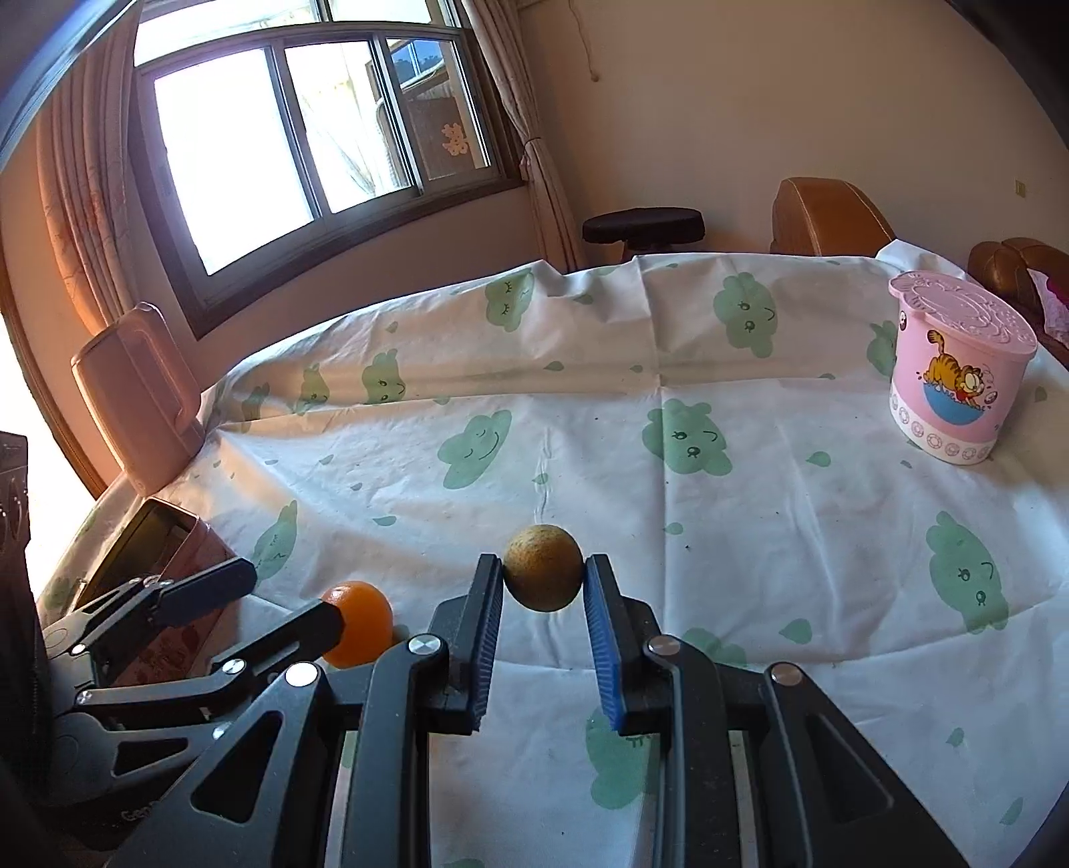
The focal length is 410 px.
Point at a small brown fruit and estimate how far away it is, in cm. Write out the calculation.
Location: (542, 568)
Edges: (538, 525), (550, 612)
Span in pixels = √((550 − 538)² + (612 − 525)²) = 88 px
Actual span ≈ 2.6 cm
Depth = focal length × actual span ÷ span in pixels = 410 × 2.6 ÷ 88 = 12.1 cm
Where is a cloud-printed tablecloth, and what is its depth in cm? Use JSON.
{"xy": [735, 508], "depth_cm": 16.8}
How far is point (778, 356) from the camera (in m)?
0.230
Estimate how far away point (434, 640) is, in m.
0.078
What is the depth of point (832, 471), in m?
0.168
